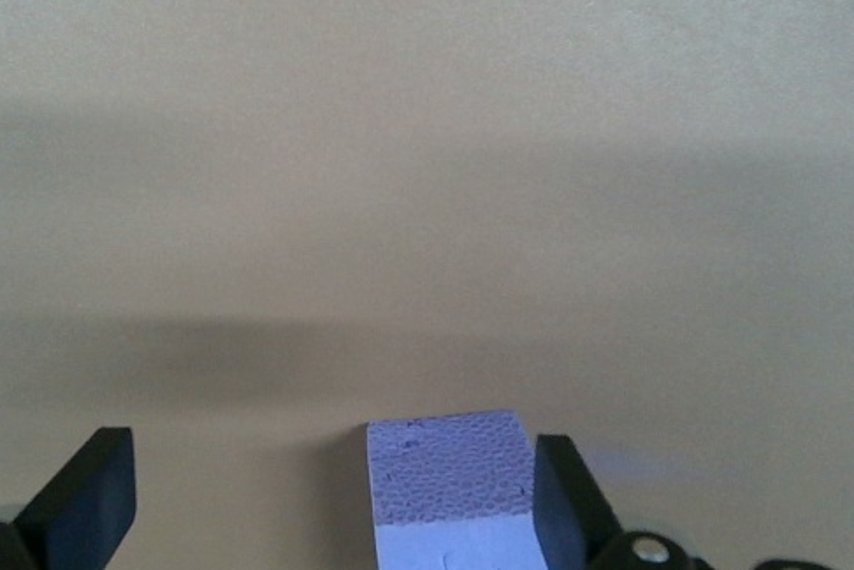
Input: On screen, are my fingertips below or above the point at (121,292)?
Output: Below.
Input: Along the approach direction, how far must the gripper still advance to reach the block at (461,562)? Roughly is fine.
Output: Approximately 0.04 m.
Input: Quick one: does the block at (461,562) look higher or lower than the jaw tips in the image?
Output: Lower.
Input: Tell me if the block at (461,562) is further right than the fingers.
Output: Yes
